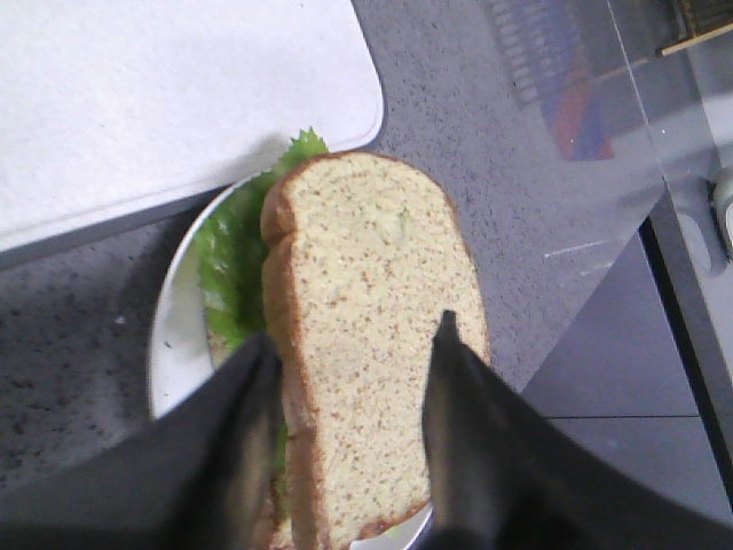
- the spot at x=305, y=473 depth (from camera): 19 centimeters
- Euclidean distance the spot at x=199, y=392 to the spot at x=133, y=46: 18 centimeters
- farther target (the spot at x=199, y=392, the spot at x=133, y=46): the spot at x=133, y=46
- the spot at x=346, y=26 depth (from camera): 33 centimeters
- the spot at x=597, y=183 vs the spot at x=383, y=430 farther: the spot at x=597, y=183
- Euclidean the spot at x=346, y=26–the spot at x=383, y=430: 24 centimeters
